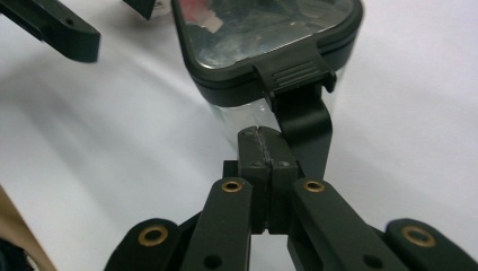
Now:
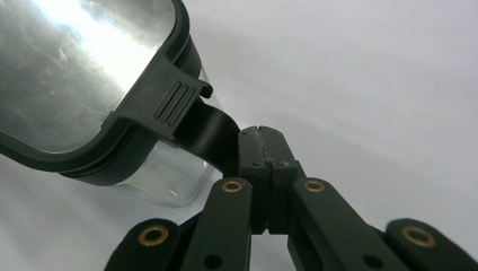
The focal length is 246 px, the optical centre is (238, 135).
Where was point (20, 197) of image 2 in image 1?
[126, 156]
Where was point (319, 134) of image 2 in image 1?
[450, 119]
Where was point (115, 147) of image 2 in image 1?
moved
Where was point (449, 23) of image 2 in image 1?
out of view
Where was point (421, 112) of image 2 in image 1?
out of view
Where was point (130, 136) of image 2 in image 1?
moved
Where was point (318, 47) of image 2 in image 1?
[439, 35]
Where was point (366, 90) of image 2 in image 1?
out of view
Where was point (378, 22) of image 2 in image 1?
out of view
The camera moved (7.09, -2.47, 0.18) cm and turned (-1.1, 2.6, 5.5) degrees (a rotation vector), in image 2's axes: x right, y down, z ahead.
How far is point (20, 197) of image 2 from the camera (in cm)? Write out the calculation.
Same point in image 1: (126, 156)
Lens distortion: small
Without the rotation = (126, 156) rotated by (1.1, -2.6, -5.5) degrees = (115, 163)
Parallax in x = 115 − 20 = 95 px
Pixels from centre = 115 − 238 = -123 px
Depth = (focal length × move right − pixels from centre × move ahead) ÷ parallax = (246 × 7.09 − (-123) × 0.18) ÷ 95 = (1744.14 − (-22.14)) ÷ 95 = 1766.28 ÷ 95 = 18.6 cm
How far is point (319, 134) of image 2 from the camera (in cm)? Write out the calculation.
Same point in image 1: (450, 119)
Lens distortion: small
Without the rotation = (450, 119) rotated by (1.1, -2.6, -5.5) degrees = (429, 96)
Parallax in x = 429 − 319 = 110 px
Pixels from centre = 429 − 238 = 191 px
Depth = (focal length × move right − pixels from centre × move ahead) ÷ parallax = (246 × 7.09 − 191 × 0.18) ÷ 110 = (1744.14 − 34.38) ÷ 110 = 1709.76 ÷ 110 = 15.5 cm
